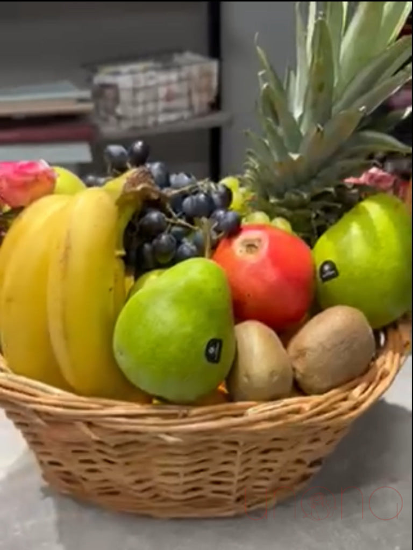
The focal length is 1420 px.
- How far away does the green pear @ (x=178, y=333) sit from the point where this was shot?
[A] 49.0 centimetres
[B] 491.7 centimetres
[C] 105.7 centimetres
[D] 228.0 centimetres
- C
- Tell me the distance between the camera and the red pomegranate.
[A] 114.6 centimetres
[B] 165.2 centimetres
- A
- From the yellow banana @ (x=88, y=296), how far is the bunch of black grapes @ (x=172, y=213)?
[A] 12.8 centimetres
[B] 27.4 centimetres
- A
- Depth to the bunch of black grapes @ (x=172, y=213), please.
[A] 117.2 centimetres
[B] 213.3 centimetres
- A
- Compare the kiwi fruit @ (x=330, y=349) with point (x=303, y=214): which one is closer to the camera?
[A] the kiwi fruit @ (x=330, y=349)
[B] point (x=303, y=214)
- A
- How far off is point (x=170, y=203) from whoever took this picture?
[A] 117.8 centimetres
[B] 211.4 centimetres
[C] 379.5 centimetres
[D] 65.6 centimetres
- A
